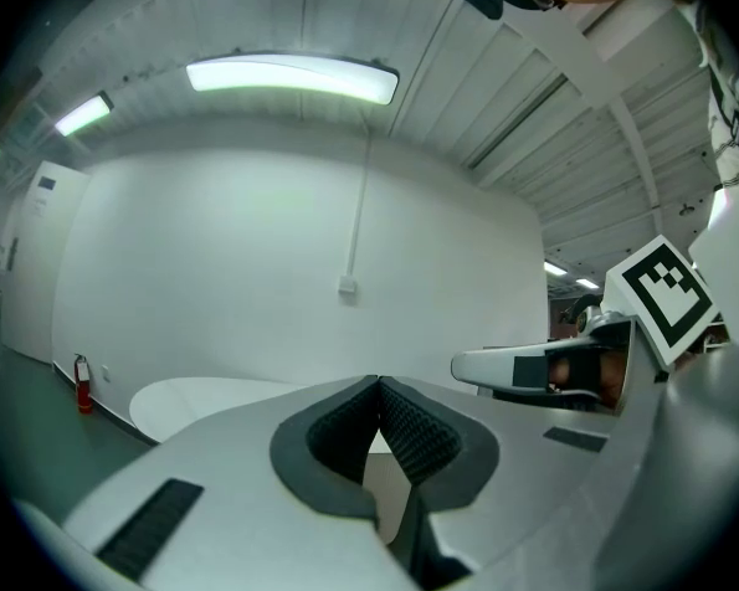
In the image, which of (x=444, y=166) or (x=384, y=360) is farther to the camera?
(x=444, y=166)

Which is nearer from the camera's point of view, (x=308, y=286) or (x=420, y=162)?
(x=308, y=286)

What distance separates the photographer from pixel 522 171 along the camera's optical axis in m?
1.266

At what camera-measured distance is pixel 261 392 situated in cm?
77.0

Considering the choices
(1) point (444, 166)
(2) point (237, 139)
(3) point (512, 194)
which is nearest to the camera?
(2) point (237, 139)

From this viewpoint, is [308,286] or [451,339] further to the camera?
[451,339]

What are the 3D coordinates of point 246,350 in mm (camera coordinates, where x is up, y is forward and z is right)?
(-311, 921, -679)

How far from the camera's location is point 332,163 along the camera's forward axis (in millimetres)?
1114

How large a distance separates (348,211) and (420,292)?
2.290 feet

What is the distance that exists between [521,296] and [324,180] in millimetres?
1892

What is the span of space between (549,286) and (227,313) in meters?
5.903

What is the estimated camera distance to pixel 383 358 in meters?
1.093

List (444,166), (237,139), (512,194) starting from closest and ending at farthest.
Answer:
1. (237,139)
2. (444,166)
3. (512,194)

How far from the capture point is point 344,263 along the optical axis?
108.6cm

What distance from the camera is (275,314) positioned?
975 mm

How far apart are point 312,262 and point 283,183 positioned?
0.577m

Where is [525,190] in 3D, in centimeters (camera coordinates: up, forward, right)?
(113.3, 147.3, 170.5)

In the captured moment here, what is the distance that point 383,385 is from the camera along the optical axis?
0.339 ft

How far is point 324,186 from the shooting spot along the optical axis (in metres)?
1.091

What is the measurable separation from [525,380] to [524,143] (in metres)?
1.763

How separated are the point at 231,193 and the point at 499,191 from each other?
2.319 metres

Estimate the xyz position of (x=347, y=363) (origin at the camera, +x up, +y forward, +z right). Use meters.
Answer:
(-0.390, 1.044, -0.130)

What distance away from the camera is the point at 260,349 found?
94.1cm
